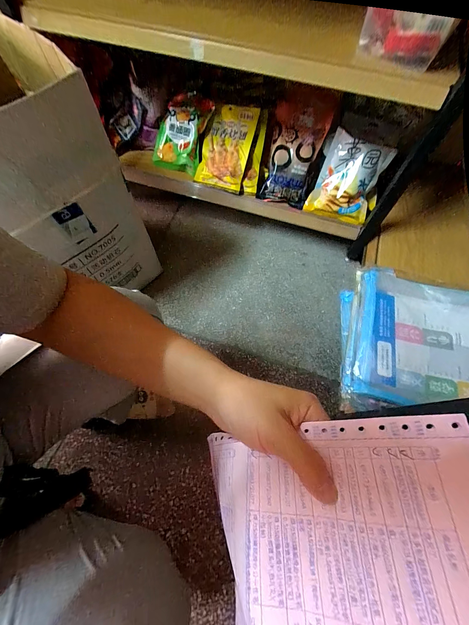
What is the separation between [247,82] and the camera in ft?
2.398

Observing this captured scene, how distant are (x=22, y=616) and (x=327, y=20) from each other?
113.9 cm

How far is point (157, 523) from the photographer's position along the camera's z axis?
1.782ft

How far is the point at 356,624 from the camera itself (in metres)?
0.137

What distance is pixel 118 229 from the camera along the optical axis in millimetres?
564

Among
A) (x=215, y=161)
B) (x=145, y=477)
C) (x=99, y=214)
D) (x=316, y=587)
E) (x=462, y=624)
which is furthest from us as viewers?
(x=215, y=161)

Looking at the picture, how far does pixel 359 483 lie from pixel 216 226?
830mm

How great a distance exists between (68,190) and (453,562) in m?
0.589

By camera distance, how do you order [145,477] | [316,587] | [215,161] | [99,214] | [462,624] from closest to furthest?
[462,624], [316,587], [99,214], [145,477], [215,161]

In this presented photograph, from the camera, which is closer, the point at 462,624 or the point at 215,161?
the point at 462,624

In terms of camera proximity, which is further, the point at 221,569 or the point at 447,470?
the point at 221,569

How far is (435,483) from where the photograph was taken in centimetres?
14.2

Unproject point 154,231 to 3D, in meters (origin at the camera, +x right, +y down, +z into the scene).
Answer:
(-0.286, -0.291, 0.917)

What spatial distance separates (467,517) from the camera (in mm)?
133

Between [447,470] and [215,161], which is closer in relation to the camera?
[447,470]

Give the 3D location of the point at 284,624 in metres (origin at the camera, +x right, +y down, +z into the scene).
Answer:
(0.029, 0.180, 0.148)

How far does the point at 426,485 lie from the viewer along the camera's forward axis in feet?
0.471

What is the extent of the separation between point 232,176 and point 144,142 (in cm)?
34.4

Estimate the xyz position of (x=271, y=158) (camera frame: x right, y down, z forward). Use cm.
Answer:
(10.7, -45.0, 74.7)

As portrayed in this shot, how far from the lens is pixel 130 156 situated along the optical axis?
80.4 cm

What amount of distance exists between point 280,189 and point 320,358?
0.500 metres

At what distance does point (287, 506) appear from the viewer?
171mm

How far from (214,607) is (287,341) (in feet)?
1.881
